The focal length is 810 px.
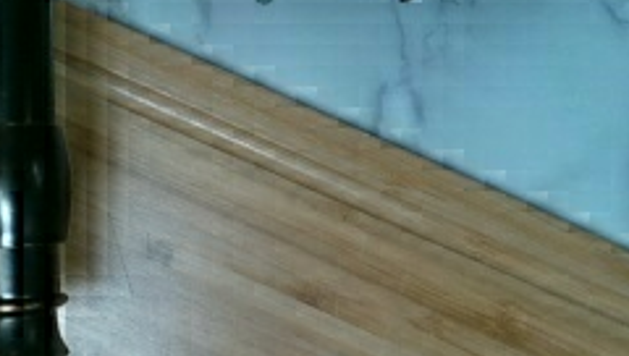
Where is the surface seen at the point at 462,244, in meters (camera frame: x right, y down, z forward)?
(0.049, 0.022, 0.281)

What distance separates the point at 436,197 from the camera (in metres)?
0.28

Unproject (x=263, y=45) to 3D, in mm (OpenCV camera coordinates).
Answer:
(-18, -46, 281)

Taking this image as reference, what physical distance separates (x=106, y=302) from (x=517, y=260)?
138 millimetres

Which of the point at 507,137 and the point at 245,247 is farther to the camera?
the point at 507,137

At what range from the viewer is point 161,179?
10.20 inches

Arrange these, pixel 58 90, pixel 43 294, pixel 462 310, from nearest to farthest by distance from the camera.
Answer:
1. pixel 43 294
2. pixel 58 90
3. pixel 462 310

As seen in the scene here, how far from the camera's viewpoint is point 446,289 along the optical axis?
0.28 meters

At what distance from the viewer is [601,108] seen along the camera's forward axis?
12.06 inches

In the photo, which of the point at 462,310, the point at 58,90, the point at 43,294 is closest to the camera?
the point at 43,294

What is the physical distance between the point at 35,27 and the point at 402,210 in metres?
0.14

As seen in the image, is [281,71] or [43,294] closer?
[43,294]

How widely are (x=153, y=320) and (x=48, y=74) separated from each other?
10.0 centimetres

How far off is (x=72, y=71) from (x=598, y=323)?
0.20 metres

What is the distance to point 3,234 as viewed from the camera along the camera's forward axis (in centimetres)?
17.8

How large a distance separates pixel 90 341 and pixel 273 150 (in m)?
0.08

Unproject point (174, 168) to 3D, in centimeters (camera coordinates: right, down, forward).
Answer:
(-4.5, -0.3, 26.0)

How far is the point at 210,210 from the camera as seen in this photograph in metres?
0.26

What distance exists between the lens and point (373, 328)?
0.27 metres

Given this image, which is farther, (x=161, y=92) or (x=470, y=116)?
(x=470, y=116)

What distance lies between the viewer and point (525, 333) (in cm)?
28.4

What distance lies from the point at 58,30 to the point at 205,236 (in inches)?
3.25

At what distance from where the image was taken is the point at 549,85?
30.3 cm
